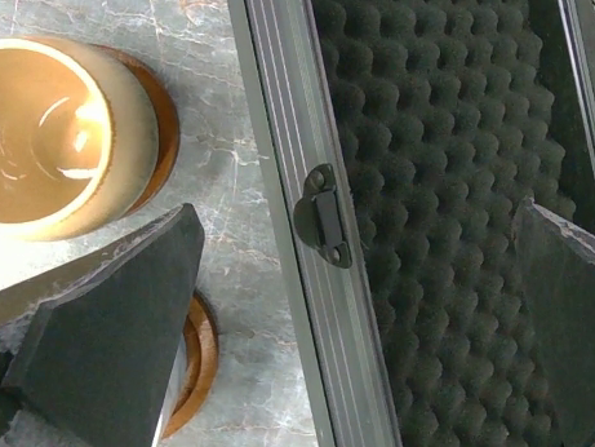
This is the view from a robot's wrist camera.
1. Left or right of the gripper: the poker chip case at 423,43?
right
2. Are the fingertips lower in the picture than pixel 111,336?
No.
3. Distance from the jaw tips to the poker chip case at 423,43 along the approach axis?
Roughly 4.8 in.
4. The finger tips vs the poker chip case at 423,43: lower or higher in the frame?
Lower.
